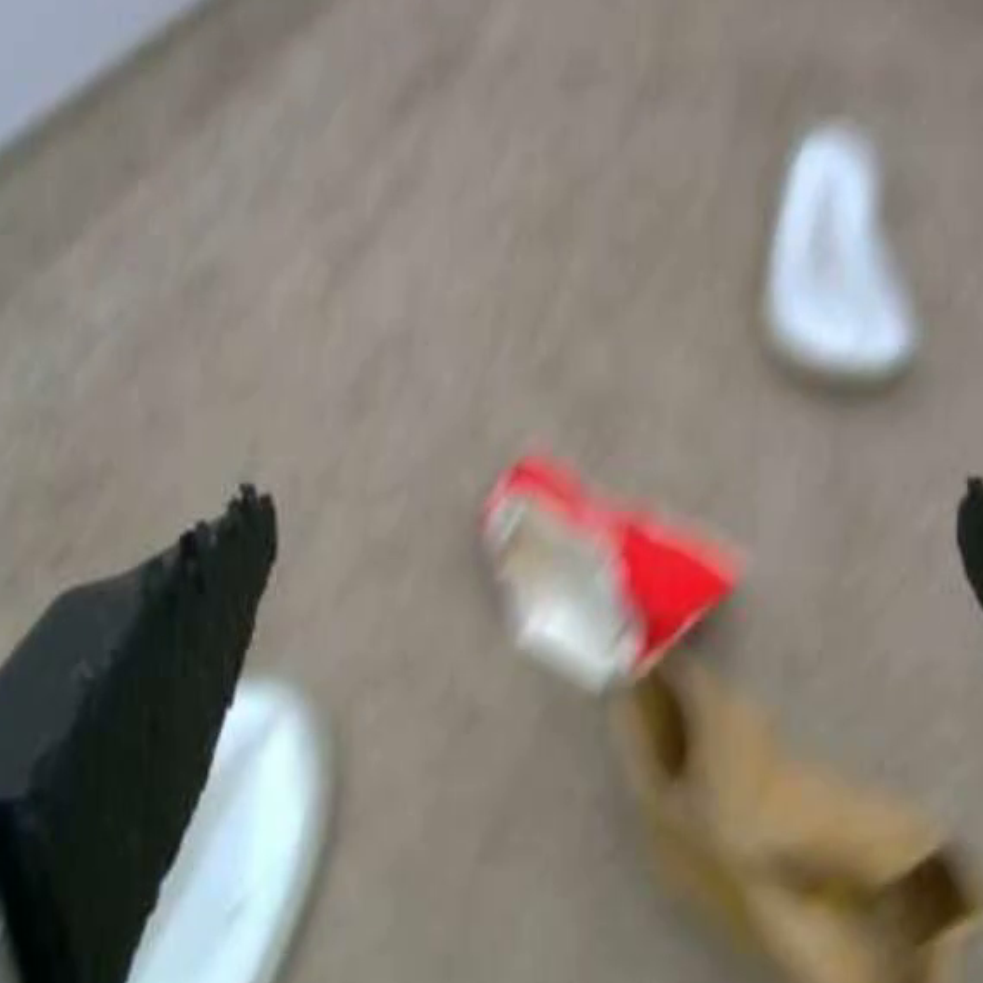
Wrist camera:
Edge to edge, the red-white crushed carton spans 13 cm.
The camera sees the red-white crushed carton at a depth of 46 cm.
